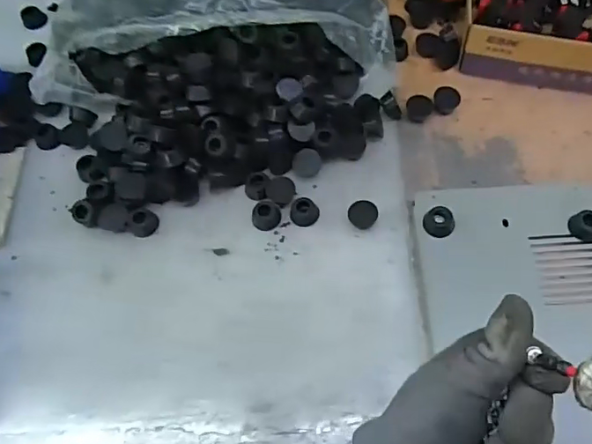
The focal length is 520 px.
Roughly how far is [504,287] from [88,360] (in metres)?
0.332

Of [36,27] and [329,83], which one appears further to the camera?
[36,27]

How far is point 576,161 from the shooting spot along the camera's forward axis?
0.447 meters

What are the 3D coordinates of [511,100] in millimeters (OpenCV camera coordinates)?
(206, -115, 486)

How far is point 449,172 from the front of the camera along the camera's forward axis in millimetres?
457

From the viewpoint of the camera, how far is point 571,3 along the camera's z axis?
0.498 metres

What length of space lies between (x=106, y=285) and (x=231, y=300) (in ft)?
0.350

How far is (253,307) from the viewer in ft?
1.369

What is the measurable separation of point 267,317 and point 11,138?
0.305 m

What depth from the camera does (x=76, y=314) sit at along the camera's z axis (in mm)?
435

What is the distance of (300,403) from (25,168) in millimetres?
333

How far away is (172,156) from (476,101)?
0.282 m

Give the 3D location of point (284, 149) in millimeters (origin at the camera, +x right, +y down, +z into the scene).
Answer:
(-8, -63, 463)

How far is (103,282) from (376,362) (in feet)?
0.766

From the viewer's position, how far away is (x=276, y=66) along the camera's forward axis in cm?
47.6

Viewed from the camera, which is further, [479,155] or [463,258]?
[479,155]

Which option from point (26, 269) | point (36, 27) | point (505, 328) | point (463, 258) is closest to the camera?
point (505, 328)

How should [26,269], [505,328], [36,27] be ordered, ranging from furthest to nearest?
[36,27] > [26,269] > [505,328]

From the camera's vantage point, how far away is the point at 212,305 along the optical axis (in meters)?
0.424

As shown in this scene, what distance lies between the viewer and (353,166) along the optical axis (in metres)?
0.469

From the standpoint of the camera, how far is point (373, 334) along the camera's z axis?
39.7 centimetres

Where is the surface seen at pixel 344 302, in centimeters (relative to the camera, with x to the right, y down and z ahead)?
(4.0, 6.5, 41.2)

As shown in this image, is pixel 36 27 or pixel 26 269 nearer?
pixel 26 269
